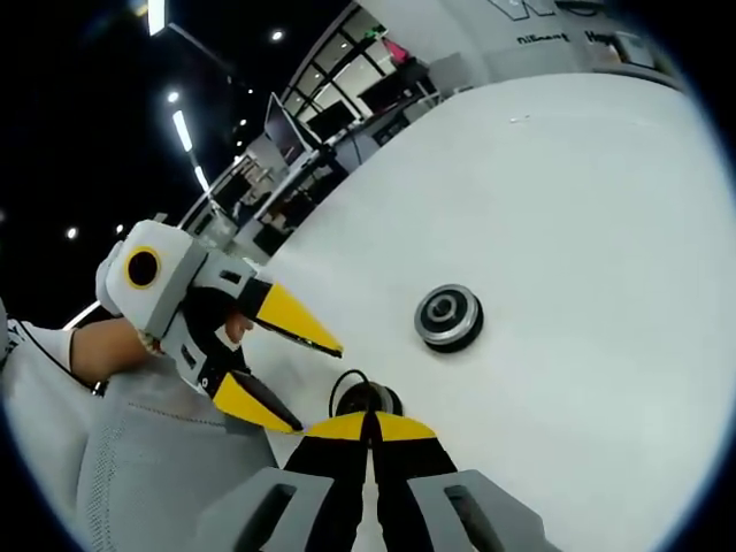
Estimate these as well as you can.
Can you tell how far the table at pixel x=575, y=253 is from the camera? 11.9 centimeters
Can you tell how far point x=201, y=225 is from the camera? 441.1 centimeters
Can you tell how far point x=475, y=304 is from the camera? 13.3 centimeters
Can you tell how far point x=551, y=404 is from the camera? 8.6 centimeters
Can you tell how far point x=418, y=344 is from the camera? 16.3 centimeters
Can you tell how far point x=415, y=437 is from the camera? 7.6 centimeters
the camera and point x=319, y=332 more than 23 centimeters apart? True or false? false
